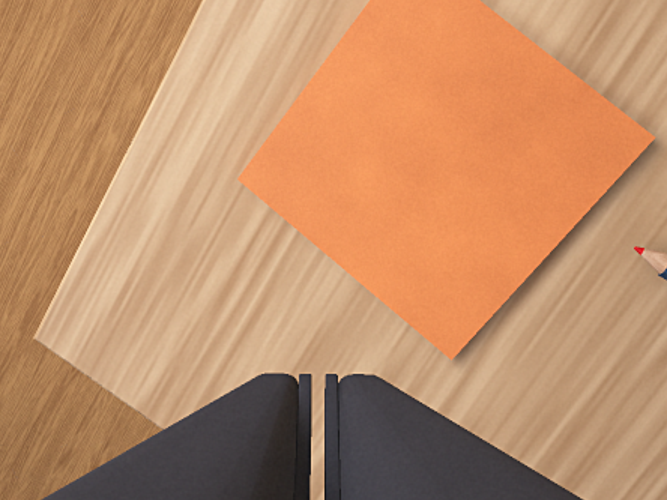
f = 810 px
The camera sees the tile at x=440, y=153 at a depth of 29.3 cm.
Relative to the camera, the point at x=63, y=265 sits at a depth of 137.3 cm.
The tile at x=440, y=153 and the point at x=57, y=162 sit about 116.5 cm from each other.
The depth of the point at x=404, y=277 is 30.5 cm.
The point at x=143, y=370 has a depth from the camera of 34.3 cm.
Out of the point at x=57, y=162 and the point at x=663, y=347, the one further from the camera is the point at x=57, y=162.
